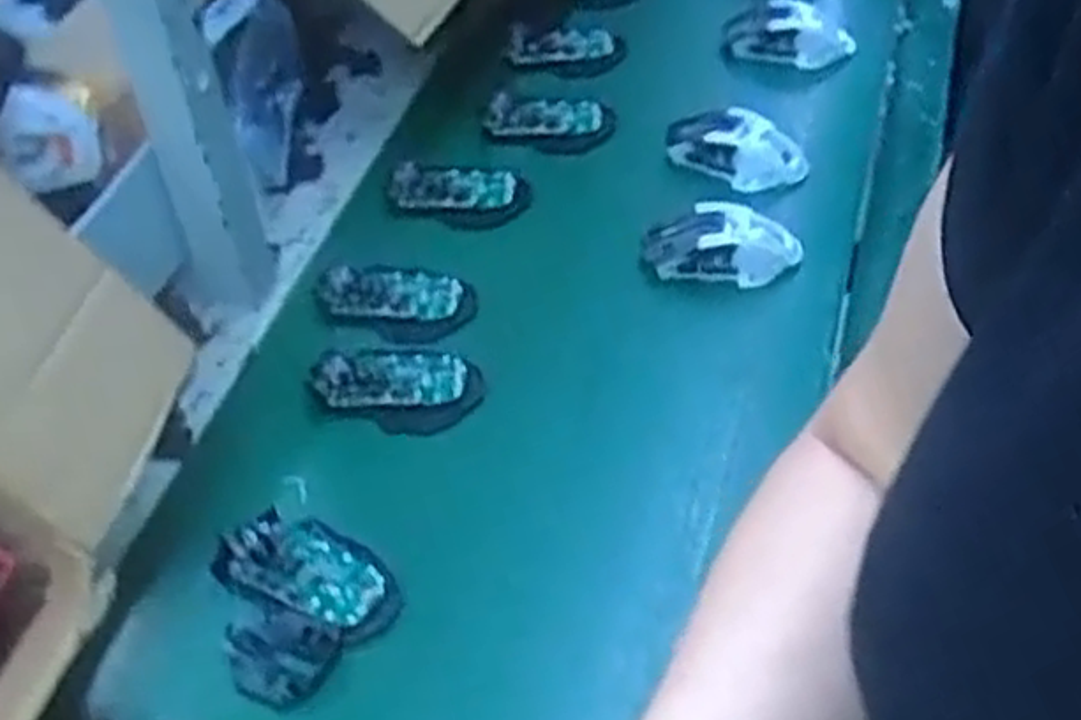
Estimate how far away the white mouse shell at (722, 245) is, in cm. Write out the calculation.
Edges: (643, 240), (803, 255)
Actual size ~ 12.1 cm
Size in pixels = sqrt((803 - 643)**2 + (255 - 240)**2) = 161 px
Focal length ~ 1200 px
Distance = focal length * actual size / size in pixels = 1200 * 12.1 / 161 = 90.2 cm
